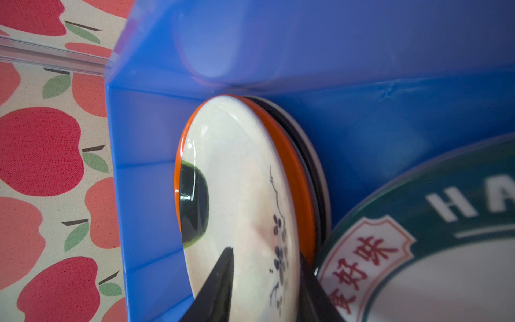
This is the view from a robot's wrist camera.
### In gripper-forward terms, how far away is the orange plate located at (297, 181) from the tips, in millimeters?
about 11 mm

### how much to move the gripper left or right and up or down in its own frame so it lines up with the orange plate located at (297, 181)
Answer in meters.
right: 0.020 m; up: 0.037 m

